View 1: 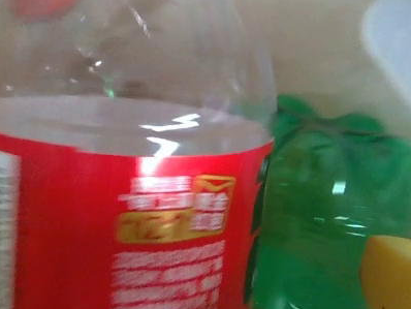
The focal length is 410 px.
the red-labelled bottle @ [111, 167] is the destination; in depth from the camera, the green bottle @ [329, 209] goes closer
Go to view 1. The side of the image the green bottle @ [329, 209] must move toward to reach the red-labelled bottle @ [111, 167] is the left.
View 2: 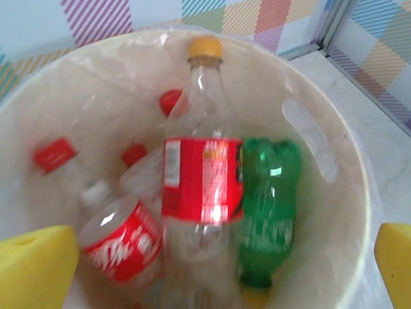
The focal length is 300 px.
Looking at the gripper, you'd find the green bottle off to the right in this shot.
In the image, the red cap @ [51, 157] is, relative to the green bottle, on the left.
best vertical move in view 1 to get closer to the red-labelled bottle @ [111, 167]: up
